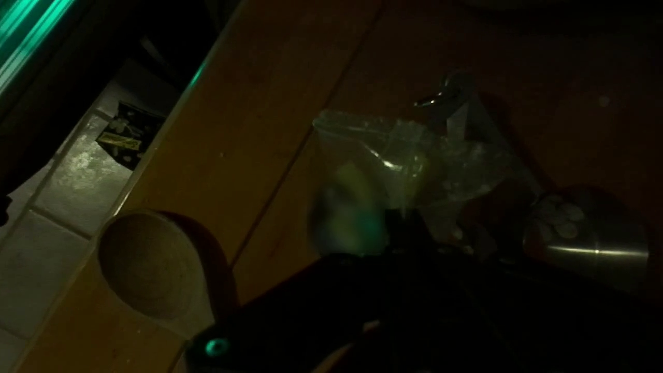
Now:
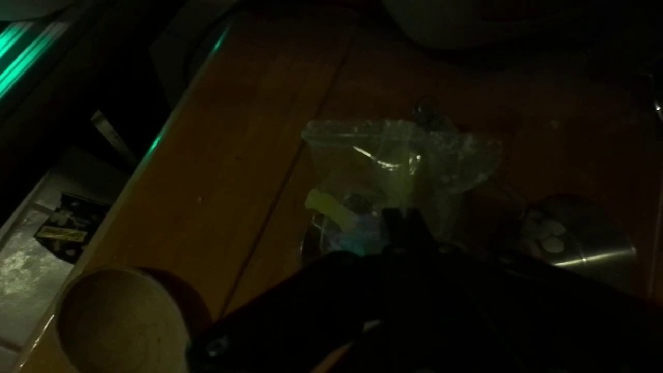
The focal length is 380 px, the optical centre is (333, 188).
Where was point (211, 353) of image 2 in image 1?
on the gripper
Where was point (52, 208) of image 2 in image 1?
[110, 115]
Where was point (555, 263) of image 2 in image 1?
[565, 248]
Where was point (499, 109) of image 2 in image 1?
[542, 81]
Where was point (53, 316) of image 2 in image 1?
[96, 246]
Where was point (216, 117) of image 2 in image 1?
[241, 73]
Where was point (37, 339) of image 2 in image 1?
[85, 259]
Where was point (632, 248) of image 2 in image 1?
[645, 253]
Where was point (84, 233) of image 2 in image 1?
[138, 142]
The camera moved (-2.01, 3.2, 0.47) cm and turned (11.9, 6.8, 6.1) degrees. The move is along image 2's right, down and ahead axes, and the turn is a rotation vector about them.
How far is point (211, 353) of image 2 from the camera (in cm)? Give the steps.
In image 1: it moves with the camera, so can't triangulate
Estimated depth ≈ 8.3 cm
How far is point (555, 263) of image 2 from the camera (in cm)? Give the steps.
In image 1: (565, 248)
Lens distortion: small
With the camera's turn undone = (565, 248) rotated by (-11.9, -6.8, -6.1) degrees = (525, 303)
Disparity in y = 303 - 263 = 40 px
Pixels from centre = 303 - 188 = 115 px
Depth = (focal length · move down - pixels from centre · move ahead) / disparity = (380 · 3.2 - 115 · 0.47) / 40 = (1216 - 54.05) / 40 = 1161.95 / 40 = 29.0 cm
